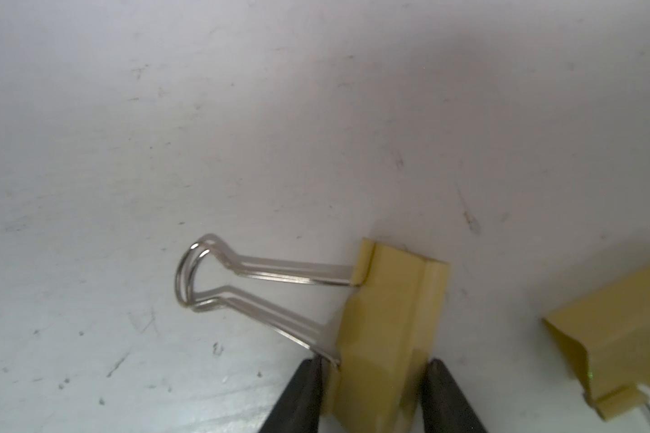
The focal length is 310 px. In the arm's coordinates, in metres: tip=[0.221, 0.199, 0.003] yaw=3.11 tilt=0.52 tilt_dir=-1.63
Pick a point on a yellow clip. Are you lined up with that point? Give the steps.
Yellow clip: pixel (377, 358)
Spot straight below the gripper: (370, 374)
Error right in the image ≈ 0.002 m
Error up in the image ≈ 0.011 m
Image right, in the arm's axes = (cos(yaw), sin(yaw)) = (cos(3.11), sin(3.11)) = (-1.000, 0.032)
Image up, in the arm's axes = (-sin(yaw), cos(yaw)) = (-0.032, -1.000)
Move = error right × image right + error up × image up = 0.002 × (-1.000, 0.032) + 0.011 × (-0.032, -1.000) = (-0.002, -0.011) m
New position = tip + move = (0.221, 0.199) + (-0.002, -0.011) = (0.219, 0.188) m
Length of the move = √((-0.002)² + (-0.011)²) = 0.011 m
Lined up (within 0.02 m)? 0.011 < 0.02, so yes
